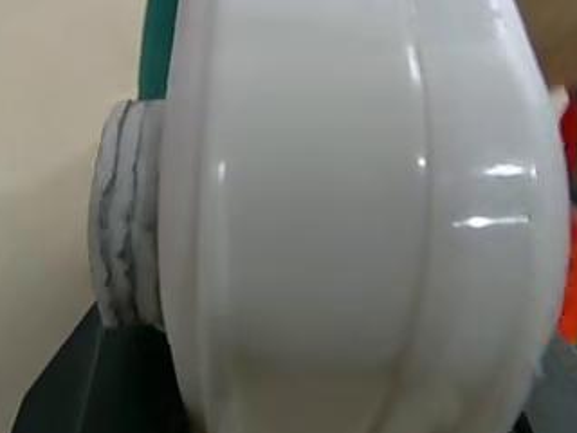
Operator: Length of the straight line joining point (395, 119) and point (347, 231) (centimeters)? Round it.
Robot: Roughly 1 centimeter
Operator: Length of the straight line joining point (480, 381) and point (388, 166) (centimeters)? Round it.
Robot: Roughly 2 centimeters
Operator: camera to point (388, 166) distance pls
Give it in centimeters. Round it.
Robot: Roughly 5 centimeters
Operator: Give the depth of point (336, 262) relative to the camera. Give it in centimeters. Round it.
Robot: Roughly 5 centimeters
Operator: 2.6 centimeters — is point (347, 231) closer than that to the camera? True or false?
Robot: False
